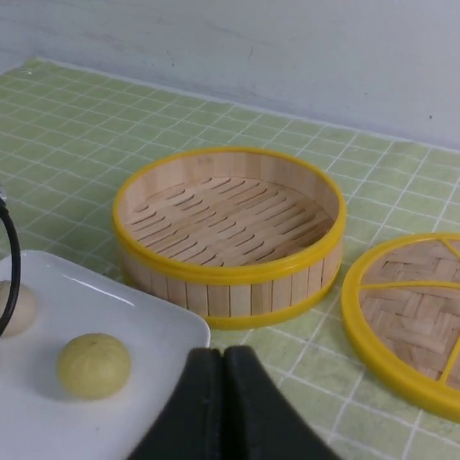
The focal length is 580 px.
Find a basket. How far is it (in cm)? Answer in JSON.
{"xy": [231, 211], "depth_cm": 61.3}
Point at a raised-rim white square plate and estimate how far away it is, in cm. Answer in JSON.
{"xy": [15, 420], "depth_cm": 43.2}
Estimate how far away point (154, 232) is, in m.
0.569
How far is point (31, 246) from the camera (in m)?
0.619
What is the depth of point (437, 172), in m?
0.719
